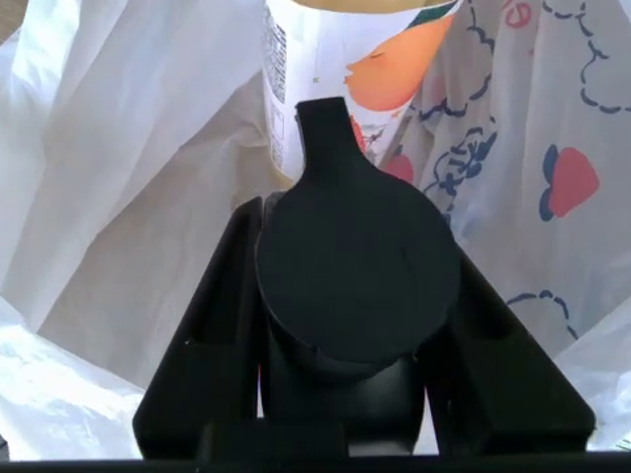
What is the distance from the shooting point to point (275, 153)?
209mm

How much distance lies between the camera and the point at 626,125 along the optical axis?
156 mm

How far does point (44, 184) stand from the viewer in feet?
0.618

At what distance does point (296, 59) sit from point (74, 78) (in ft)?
0.387

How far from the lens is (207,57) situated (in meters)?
0.235

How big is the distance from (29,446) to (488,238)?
0.660ft

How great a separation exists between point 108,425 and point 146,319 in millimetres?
77

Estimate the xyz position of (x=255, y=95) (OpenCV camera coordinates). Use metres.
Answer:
(-0.035, -0.083, 0.250)

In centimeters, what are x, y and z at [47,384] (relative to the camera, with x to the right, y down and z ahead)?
(-8.3, 4.6, 12.7)

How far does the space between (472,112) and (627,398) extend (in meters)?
0.149

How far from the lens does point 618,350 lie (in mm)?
148

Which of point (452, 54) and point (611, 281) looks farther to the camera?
point (452, 54)

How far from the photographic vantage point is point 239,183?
0.228 meters

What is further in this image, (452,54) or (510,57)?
(452,54)

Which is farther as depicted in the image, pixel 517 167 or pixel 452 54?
pixel 452 54

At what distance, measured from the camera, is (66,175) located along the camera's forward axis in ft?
0.633

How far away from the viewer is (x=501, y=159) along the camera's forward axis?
0.680ft

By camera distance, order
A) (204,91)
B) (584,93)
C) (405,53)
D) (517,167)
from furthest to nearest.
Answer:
1. (204,91)
2. (517,167)
3. (584,93)
4. (405,53)

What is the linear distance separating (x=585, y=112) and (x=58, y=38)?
8.64 inches

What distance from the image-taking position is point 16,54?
176 mm

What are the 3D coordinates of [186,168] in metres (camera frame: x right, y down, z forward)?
(-0.069, -0.036, 0.225)

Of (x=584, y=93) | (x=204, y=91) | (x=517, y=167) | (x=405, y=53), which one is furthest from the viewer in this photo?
(x=204, y=91)

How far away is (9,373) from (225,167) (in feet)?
0.454
